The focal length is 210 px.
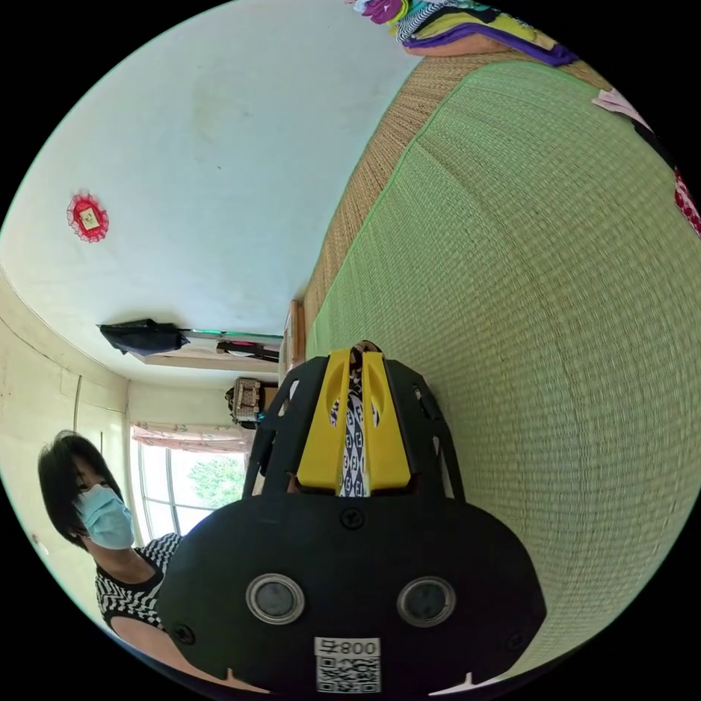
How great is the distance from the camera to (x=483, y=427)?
15.2cm

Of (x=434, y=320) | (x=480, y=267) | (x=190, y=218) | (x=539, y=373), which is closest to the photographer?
(x=539, y=373)

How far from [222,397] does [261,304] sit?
256.2 centimetres

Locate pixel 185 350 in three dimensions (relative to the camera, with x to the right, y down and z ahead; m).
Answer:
(-1.606, -0.020, 1.675)

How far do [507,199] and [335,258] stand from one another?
56.0cm

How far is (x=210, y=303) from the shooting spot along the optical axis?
1.09m

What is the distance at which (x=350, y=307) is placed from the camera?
48.7 cm

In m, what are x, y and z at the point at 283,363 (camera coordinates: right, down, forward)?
(-0.441, 0.082, 1.333)

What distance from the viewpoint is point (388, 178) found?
1.093ft

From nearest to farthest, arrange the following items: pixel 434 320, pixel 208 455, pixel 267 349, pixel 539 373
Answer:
pixel 539 373
pixel 434 320
pixel 267 349
pixel 208 455

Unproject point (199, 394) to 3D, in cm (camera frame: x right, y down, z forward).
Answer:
(-244.6, 67.7, 281.8)

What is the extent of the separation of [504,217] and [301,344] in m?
0.98

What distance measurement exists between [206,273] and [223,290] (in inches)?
6.15

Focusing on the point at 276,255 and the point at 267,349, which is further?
the point at 267,349

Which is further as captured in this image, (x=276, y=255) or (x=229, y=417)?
(x=229, y=417)

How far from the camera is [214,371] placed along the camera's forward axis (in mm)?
2270

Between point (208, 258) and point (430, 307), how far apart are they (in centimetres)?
100.2

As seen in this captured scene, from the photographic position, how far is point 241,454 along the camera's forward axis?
9.398ft

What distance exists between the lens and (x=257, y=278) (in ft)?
3.17

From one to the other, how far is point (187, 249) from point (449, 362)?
107.1 centimetres

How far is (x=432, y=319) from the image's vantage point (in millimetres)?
229

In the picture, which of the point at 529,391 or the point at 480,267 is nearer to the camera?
the point at 529,391

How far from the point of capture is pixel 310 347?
0.90m
